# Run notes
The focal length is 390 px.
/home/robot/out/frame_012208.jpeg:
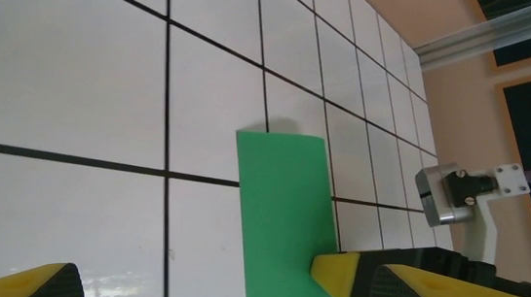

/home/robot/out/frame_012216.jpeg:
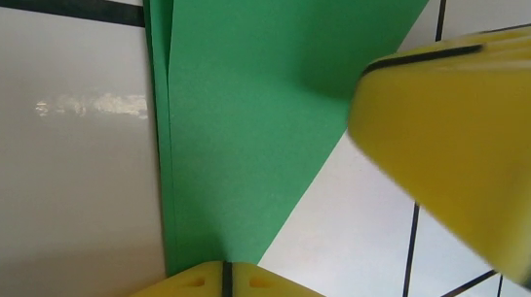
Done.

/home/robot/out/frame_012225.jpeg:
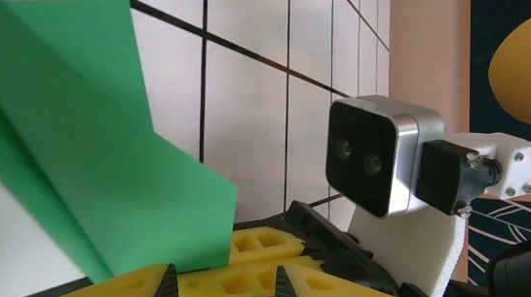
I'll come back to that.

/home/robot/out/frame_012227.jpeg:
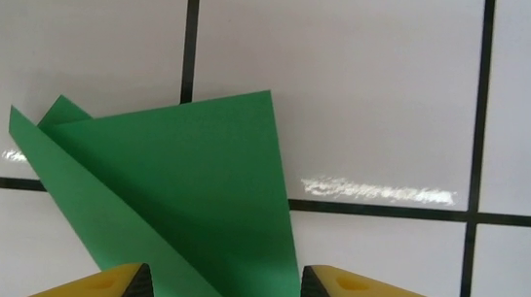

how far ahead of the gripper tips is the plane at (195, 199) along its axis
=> 2.7cm
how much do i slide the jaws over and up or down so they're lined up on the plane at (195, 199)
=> left: 0.9cm, up: 0.6cm
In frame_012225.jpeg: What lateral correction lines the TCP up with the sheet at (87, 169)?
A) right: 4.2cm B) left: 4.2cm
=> B) left: 4.2cm
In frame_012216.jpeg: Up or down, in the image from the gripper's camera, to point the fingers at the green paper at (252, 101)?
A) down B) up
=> B) up
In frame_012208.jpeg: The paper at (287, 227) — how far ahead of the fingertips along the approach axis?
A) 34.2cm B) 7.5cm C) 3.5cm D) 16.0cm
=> D) 16.0cm
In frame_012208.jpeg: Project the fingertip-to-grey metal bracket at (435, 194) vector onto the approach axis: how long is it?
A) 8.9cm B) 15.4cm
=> B) 15.4cm
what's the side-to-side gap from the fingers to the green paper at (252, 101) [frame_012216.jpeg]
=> right: 0.6cm
